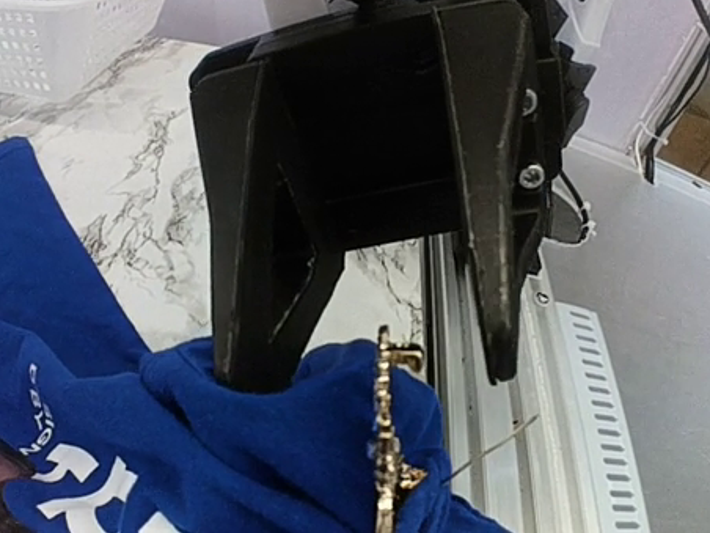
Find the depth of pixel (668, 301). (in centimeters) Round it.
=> 41 centimeters
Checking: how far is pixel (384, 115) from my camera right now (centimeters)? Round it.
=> 14 centimeters
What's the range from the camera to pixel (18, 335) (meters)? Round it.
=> 0.22 meters
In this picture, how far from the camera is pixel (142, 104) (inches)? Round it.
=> 17 inches
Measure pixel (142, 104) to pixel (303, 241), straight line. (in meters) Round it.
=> 0.35 meters
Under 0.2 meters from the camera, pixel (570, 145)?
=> No
